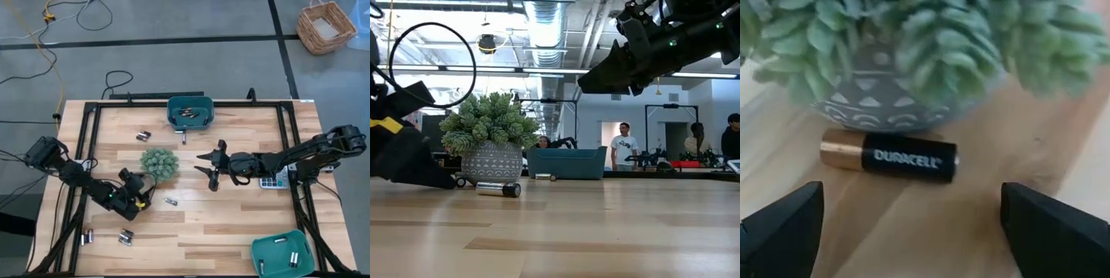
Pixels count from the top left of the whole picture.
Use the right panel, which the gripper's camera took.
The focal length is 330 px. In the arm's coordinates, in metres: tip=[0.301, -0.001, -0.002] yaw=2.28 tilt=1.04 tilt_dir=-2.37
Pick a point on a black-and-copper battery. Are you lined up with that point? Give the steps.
Black-and-copper battery: at (889, 154)
Where the gripper would land if lowered vertically: (913, 204)
Error right in the image ≈ -0.007 m
Error up in the image ≈ 0.013 m
Image right, in the arm's axes = (cos(yaw), sin(yaw)) = (cos(2.28), sin(2.28)) = (-0.651, 0.759)
Image up, in the arm's axes = (-sin(yaw), cos(yaw)) = (-0.759, -0.651)
Move = error right * image right + error up * image up = -0.007 * (-0.651, 0.759) + 0.013 * (-0.759, -0.651) = (-0.005, -0.014) m
Goal = tip + move = (0.301, -0.001) + (-0.005, -0.014) = (0.296, -0.015) m
Distance to move = sqrt((-0.005)^2 + (-0.014)^2) = 0.015 m
Lined up (within 0.02 m)? 0.015 < 0.02, so yes
